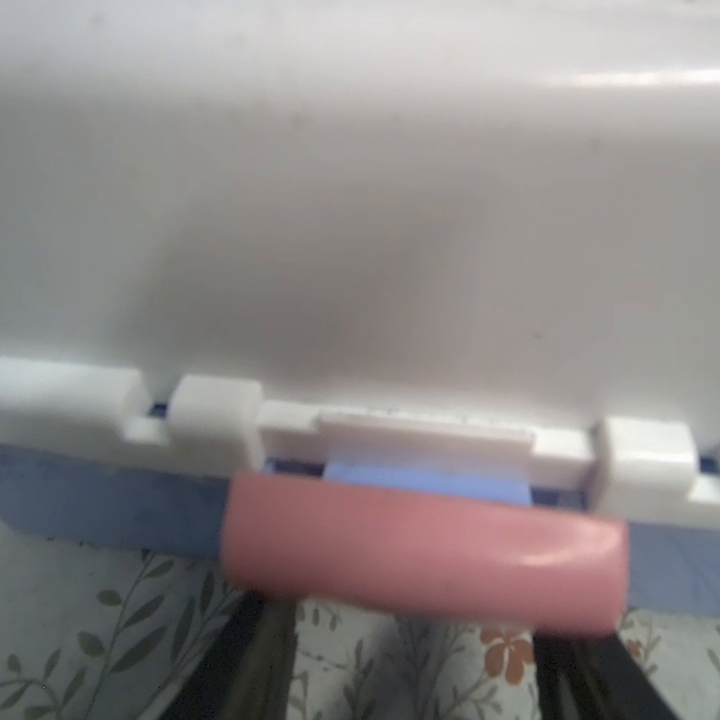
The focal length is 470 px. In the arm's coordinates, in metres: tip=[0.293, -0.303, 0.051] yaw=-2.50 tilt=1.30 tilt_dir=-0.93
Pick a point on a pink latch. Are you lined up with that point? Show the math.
Pink latch: at (423, 564)
Spot straight below the gripper: (409, 581)
Gap right in the picture ≈ 0.002 m
Gap up in the picture ≈ -0.013 m (measured in the arm's xy plane; from this camera angle, the point appears above the landing spot)
Picture right, in the arm's axes = (cos(yaw), sin(yaw)) = (cos(-2.50), sin(-2.50)) = (-0.801, -0.598)
Picture up, in the arm's axes = (-sin(yaw), cos(yaw)) = (0.598, -0.801)
Move = gap right * picture right + gap up * picture up = 0.002 * (-0.801, -0.598) + (-0.013) * (0.598, -0.801) = (-0.009, 0.009) m
New position = tip + move = (0.293, -0.303) + (-0.009, 0.009) = (0.284, -0.294) m
Distance to move = sqrt((-0.009)^2 + 0.009^2) = 0.013 m
Lined up (within 0.02 m)? 0.013 < 0.02, so yes
